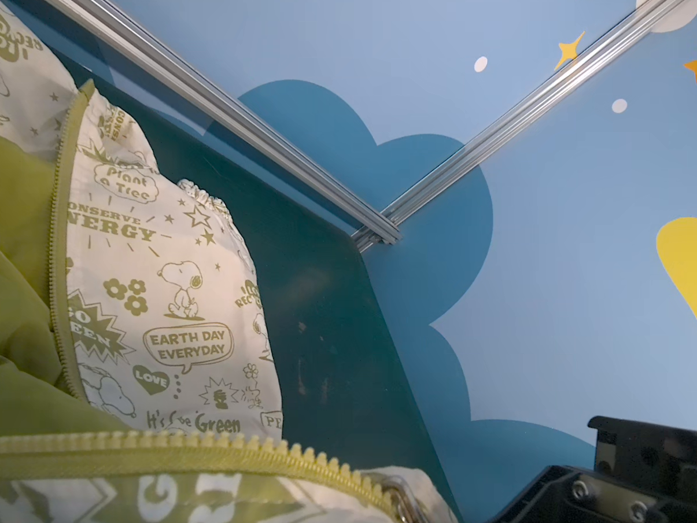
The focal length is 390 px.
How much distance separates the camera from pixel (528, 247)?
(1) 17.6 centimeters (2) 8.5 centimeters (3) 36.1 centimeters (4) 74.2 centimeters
4

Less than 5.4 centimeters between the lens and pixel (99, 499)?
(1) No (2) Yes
1

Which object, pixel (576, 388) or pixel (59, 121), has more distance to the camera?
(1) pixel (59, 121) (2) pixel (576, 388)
2

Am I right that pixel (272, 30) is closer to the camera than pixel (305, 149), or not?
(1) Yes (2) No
1

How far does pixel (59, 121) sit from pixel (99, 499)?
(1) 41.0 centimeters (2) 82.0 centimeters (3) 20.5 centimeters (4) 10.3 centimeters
1

